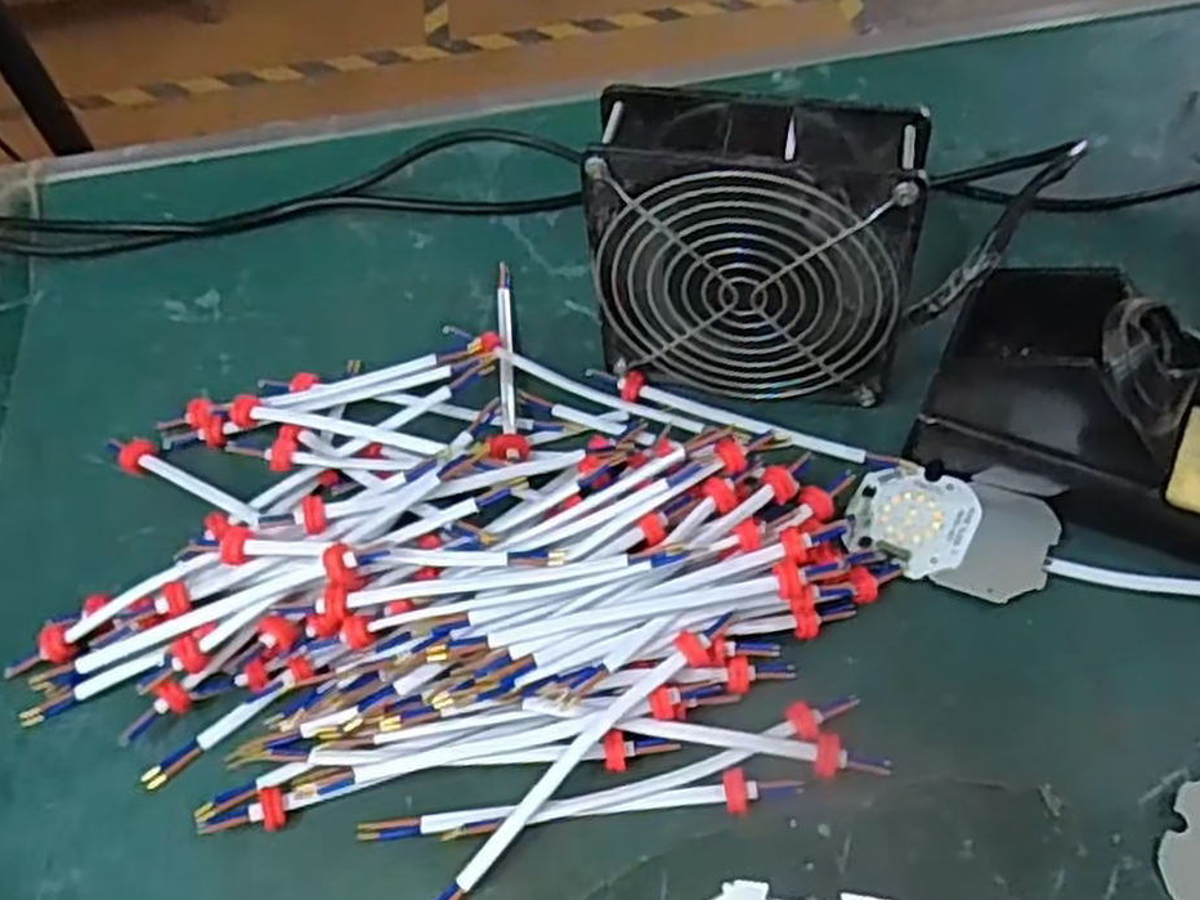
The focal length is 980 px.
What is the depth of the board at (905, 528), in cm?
37.7
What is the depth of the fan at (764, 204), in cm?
38.2
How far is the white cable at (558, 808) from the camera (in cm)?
31.5
